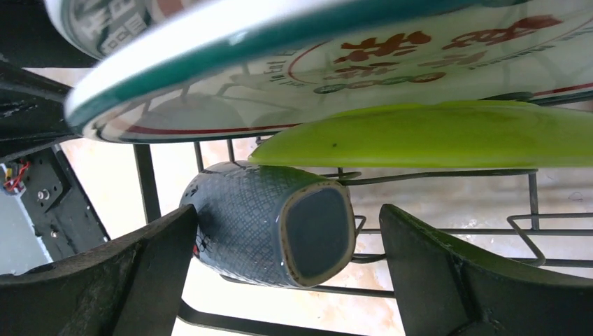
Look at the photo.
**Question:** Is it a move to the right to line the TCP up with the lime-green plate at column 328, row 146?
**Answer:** Yep.

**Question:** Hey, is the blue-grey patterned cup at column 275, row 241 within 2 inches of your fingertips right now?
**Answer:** Yep.

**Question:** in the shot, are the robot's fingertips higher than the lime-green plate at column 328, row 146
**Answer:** Nope.

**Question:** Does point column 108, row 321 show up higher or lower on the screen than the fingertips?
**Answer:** Lower.

